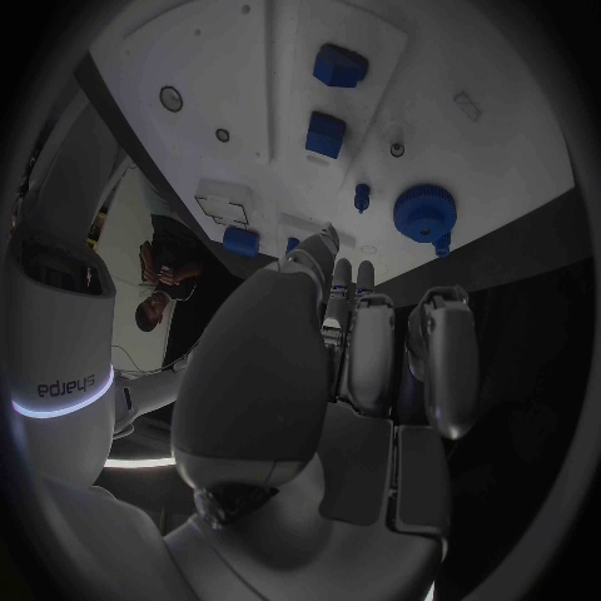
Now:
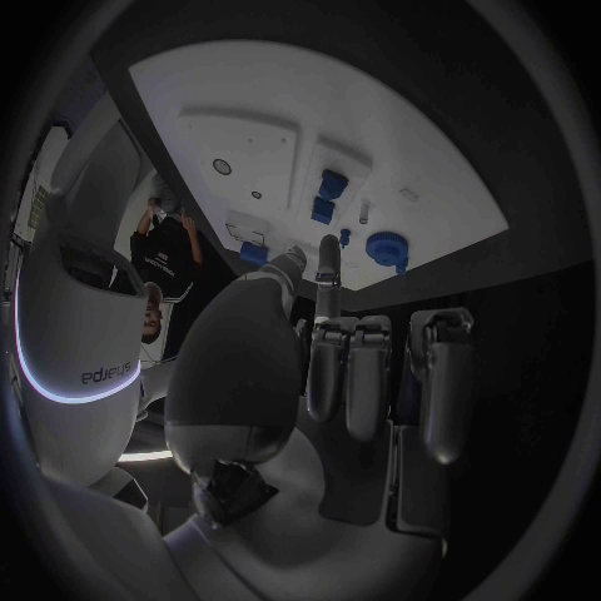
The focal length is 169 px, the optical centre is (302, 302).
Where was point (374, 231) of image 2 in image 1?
[408, 184]
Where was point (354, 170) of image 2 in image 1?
[377, 42]
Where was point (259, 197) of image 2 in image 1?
[227, 138]
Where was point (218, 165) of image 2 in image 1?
[166, 99]
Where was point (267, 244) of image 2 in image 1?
[255, 226]
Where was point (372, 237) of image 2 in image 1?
[404, 194]
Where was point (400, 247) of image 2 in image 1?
[447, 208]
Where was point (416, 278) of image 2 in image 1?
[452, 266]
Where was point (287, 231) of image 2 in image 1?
[277, 200]
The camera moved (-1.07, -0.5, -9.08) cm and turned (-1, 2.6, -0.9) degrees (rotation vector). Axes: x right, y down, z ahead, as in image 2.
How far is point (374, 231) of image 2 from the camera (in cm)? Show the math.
Match in image 1: (408, 184)
Lens distortion: too large to triangulate
Depth: about 20.6 cm
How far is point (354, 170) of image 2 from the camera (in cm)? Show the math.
Match in image 1: (377, 42)
Lens distortion: too large to triangulate
Depth: about 12.7 cm
